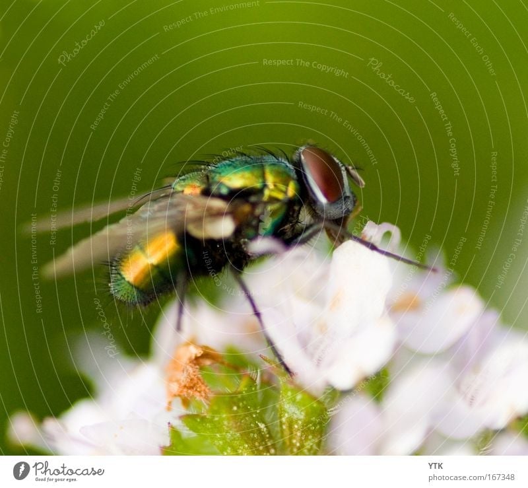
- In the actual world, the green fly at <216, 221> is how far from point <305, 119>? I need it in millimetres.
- Around 5 millimetres
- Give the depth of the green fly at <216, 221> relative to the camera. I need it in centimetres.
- Around 2.7 centimetres
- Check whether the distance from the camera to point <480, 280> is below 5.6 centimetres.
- Yes
